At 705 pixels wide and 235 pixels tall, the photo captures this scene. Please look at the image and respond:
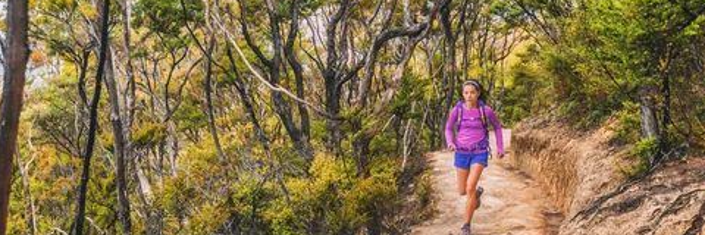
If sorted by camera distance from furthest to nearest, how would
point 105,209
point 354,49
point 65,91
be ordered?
point 65,91, point 354,49, point 105,209

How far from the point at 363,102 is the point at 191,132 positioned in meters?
14.3

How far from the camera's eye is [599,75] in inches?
167

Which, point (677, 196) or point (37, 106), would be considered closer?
point (677, 196)

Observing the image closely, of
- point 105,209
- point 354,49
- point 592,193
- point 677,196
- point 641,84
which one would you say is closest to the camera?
point 677,196

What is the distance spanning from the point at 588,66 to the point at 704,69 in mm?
879

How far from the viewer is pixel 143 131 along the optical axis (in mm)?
8736

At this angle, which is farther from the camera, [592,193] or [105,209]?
[105,209]

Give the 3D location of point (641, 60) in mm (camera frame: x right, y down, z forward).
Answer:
(1979, -390, 3460)

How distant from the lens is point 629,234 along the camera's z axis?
9.68 feet

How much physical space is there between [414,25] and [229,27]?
670 centimetres

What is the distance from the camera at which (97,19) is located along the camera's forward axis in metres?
6.99

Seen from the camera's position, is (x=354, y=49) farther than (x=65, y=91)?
No

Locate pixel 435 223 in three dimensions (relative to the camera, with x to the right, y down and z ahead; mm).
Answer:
(1019, 1319, 6080)

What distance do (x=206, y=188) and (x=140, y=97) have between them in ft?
37.4

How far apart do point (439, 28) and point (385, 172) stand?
1008cm

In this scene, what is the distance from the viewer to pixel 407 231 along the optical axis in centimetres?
631

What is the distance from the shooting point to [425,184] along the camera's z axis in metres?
7.97

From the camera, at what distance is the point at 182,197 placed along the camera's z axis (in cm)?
863

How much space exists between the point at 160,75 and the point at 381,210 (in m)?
14.1

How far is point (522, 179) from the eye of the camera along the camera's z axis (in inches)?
312

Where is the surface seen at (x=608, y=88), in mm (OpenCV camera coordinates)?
(2192, -247, 4301)

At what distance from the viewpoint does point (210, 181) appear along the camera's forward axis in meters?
9.66
